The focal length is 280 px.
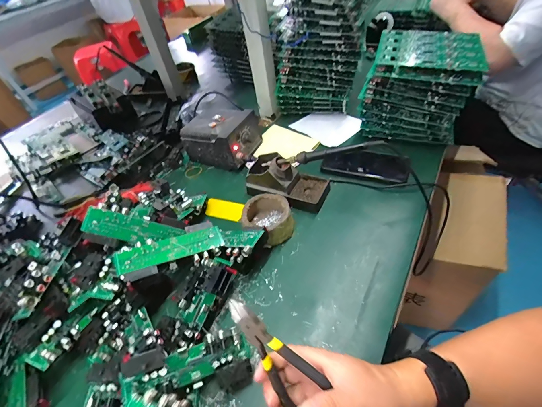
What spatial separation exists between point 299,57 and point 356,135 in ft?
0.702

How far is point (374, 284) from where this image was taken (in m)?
0.408

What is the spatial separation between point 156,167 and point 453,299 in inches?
35.11

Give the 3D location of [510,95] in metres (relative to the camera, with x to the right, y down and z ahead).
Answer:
(0.761, -0.344, 0.901)

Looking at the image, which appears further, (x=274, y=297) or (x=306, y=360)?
(x=274, y=297)

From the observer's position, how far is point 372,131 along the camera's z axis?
2.000ft

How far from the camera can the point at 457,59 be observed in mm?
467

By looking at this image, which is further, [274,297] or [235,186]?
[235,186]

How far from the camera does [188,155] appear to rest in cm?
67.6

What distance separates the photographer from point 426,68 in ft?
1.575

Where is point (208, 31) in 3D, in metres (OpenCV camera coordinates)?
(-0.183, -0.505, 0.834)

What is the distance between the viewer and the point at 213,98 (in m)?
0.748

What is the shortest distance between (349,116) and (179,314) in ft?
1.896

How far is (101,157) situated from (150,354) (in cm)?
56.9

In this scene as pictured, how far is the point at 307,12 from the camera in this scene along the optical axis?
0.575 meters

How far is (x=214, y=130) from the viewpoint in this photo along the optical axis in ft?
1.935

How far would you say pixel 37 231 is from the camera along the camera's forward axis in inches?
23.17

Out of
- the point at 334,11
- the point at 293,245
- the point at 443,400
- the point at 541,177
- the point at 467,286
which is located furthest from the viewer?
the point at 541,177

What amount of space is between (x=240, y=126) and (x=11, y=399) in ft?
1.756

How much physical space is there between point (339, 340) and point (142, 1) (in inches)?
34.22

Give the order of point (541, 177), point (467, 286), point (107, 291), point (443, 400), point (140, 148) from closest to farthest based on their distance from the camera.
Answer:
point (443, 400) → point (107, 291) → point (140, 148) → point (467, 286) → point (541, 177)

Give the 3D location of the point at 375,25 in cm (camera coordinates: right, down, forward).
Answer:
(35.0, -59.4, 94.7)

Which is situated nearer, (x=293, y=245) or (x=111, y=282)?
(x=111, y=282)
